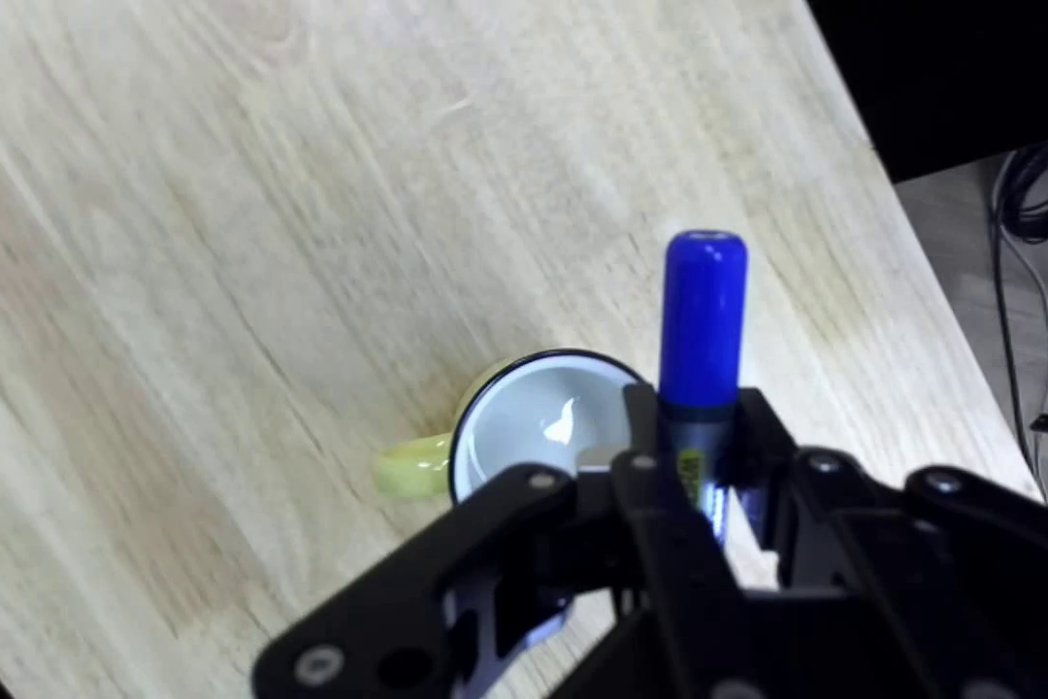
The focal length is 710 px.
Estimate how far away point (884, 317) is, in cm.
41.3
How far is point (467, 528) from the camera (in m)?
0.11
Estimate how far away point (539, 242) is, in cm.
36.7
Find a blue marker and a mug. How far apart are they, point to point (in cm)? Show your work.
Blue marker: pixel (704, 270), depth ~ 15.3 cm
Mug: pixel (540, 411), depth ~ 31.4 cm
Gap in the image plane ~ 6.0 cm
Depth gap = 31.4 - 15.3 = 16.1 cm
Distance = sqrt(gap in the image plane**2 + depth gap**2) = sqrt(6.0**2 + 16.1**2) = 17.2 cm
